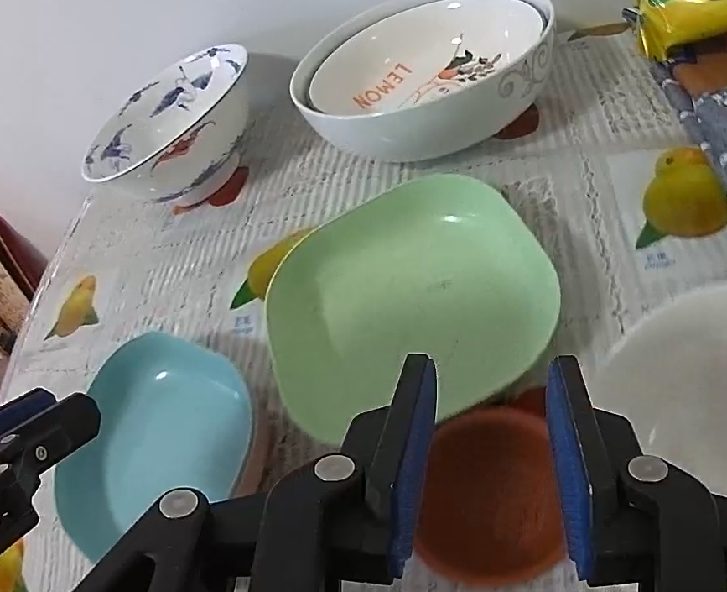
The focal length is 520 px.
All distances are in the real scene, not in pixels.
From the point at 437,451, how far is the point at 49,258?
0.816 meters

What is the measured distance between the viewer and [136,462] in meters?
0.289

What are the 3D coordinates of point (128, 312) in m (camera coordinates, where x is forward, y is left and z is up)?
(0.390, 0.192, -0.017)

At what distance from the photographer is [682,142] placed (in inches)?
10.59

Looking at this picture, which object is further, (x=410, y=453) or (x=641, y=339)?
(x=641, y=339)

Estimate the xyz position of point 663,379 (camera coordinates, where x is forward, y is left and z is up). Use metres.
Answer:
(0.161, -0.105, -0.033)

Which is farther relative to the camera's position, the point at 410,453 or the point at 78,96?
the point at 78,96

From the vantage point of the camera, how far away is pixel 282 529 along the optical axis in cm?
7.1

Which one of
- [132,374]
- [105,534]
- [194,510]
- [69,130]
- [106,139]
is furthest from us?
[69,130]

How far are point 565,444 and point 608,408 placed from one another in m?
0.081

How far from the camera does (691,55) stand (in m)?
0.298

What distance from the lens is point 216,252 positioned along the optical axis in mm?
386

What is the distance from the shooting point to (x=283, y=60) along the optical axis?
47.5 centimetres

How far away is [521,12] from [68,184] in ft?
2.053

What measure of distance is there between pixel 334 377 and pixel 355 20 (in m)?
0.299

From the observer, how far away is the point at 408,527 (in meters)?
0.079

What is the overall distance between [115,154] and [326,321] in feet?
1.012

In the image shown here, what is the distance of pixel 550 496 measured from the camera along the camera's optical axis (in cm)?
18.3

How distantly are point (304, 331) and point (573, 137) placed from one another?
21.1 cm

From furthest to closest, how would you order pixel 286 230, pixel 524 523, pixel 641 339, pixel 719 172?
pixel 286 230, pixel 719 172, pixel 524 523, pixel 641 339

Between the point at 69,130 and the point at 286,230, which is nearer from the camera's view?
the point at 286,230

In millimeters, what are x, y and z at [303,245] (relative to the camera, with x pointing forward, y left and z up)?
(302, 35, 29)

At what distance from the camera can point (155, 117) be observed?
0.481 meters
